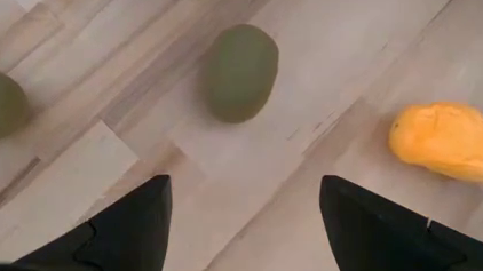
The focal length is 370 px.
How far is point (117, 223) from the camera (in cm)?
7.4
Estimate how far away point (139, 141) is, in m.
0.28
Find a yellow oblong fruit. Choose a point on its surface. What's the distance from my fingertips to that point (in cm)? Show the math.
Where the fingertips would meet: at (249, 195), depth ~ 11.0 cm
Yellow oblong fruit: at (446, 138), depth ~ 26.4 cm
Ahead = object depth - fingertip depth = 26.4 - 11.0 = 15.4 cm
Right of the fingertips ~ 15.6 cm
Down from the fingertips ~ -1.3 cm
Total distance = sqrt(ahead**2 + right**2 + down**2) = sqrt(15.4**2 + 15.6**2 + (-1.3)**2) = 22.0 cm
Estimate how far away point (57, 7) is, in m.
0.28
